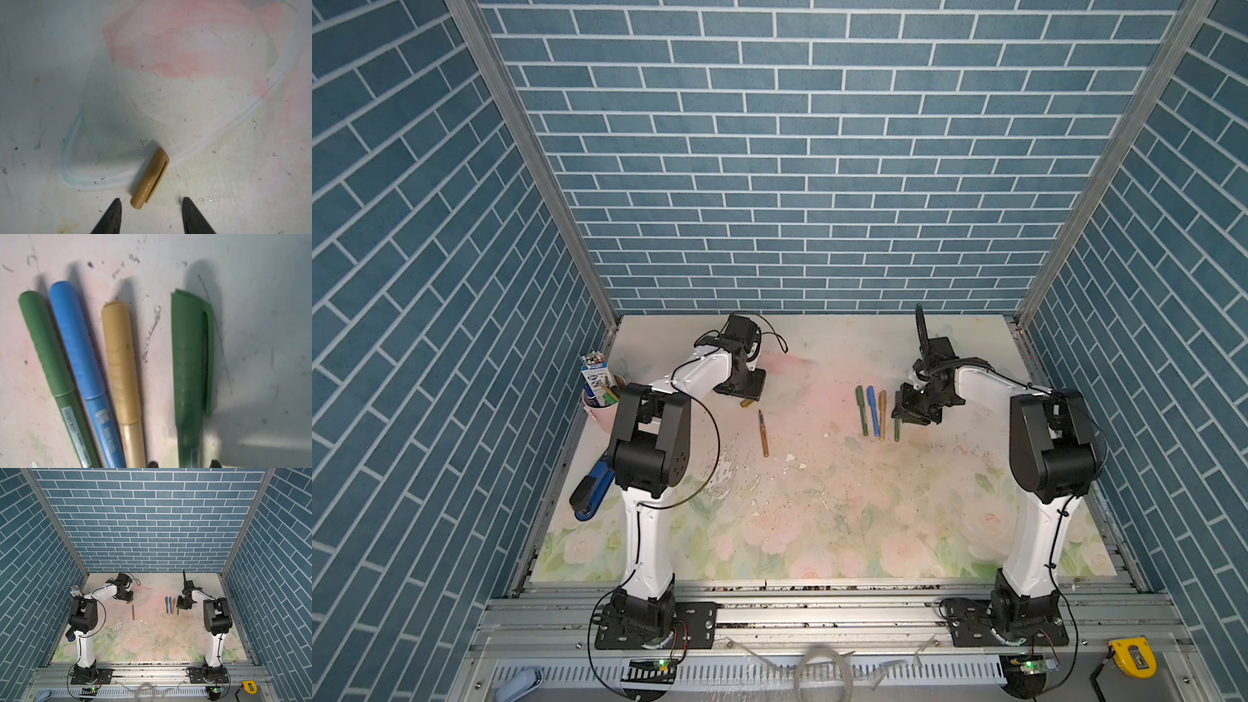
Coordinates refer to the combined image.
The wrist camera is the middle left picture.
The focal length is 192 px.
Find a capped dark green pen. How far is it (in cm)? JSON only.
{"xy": [191, 366], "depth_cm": 7.9}
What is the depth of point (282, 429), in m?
0.082
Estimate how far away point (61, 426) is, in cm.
14.9
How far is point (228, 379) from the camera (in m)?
0.086
